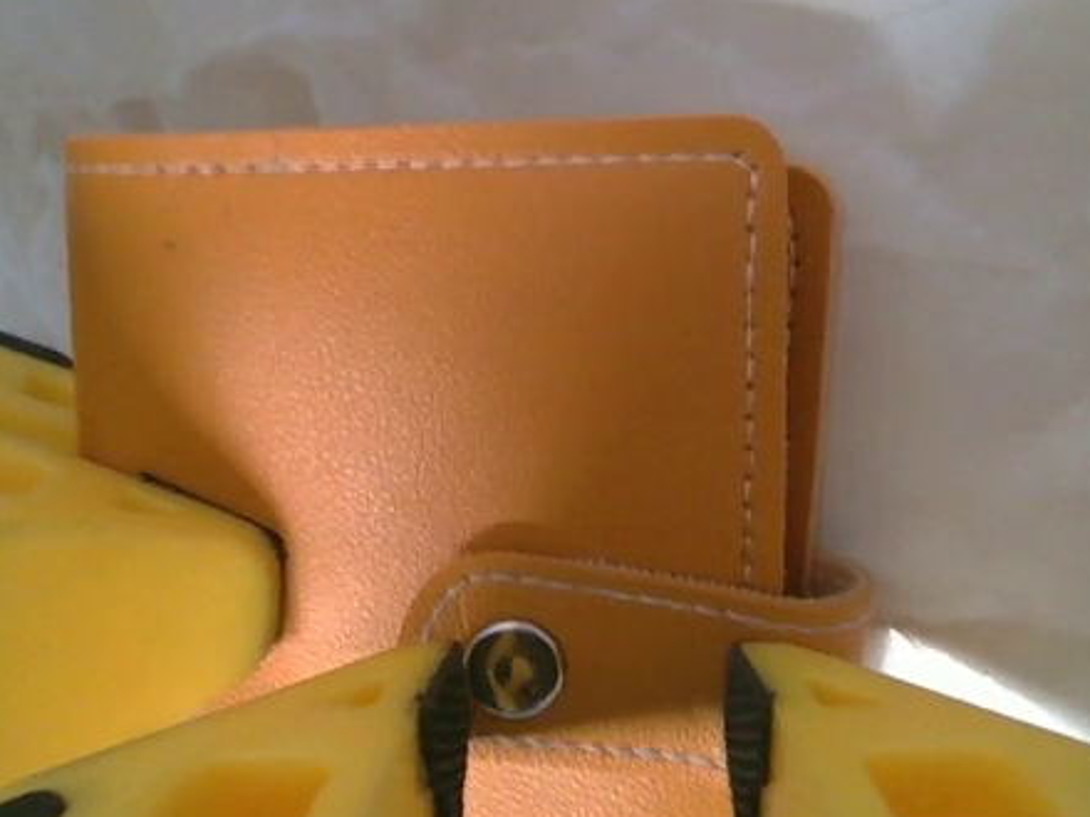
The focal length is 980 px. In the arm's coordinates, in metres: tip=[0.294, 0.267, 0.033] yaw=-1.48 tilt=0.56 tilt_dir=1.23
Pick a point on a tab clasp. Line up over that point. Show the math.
Tab clasp: at (642, 622)
Spot straight below the gripper: (599, 690)
Offset right in the image: about 0.003 m
Offset up in the image: about 0.007 m
Image right, in the arm's axes = (cos(yaw), sin(yaw)) = (cos(-1.48), sin(-1.48)) = (0.091, -0.996)
Image up, in the arm's axes = (-sin(yaw), cos(yaw)) = (0.996, 0.091)
Move = offset right * image right + offset up * image up = 0.003 * (0.091, -0.996) + 0.007 * (0.996, 0.091) = (0.007, -0.002) m
New position = tip + move = (0.294, 0.267) + (0.007, -0.002) = (0.301, 0.265) m
Length of the move = sqrt(0.007^2 + (-0.002)^2) = 0.007 m
Lined up already (within 0.02 m)? 0.007 < 0.02, so yes
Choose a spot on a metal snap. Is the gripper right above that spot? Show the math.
Metal snap: at (514, 667)
Spot straight below the gripper: (599, 690)
Offset right in the image: about -0.008 m
Offset up in the image: about 0.002 m
Image right, in the arm's axes = (cos(yaw), sin(yaw)) = (cos(-1.48), sin(-1.48)) = (0.091, -0.996)
Image up, in the arm's axes = (-sin(yaw), cos(yaw)) = (0.996, 0.091)
Move = offset right * image right + offset up * image up = -0.008 * (0.091, -0.996) + 0.002 * (0.996, 0.091) = (0.001, 0.008) m
New position = tip + move = (0.294, 0.267) + (0.001, 0.008) = (0.295, 0.275) m
Length of the move = sqrt(0.001^2 + 0.008^2) = 0.008 m
Lined up (within 0.02 m)? 0.008 < 0.02, so yes
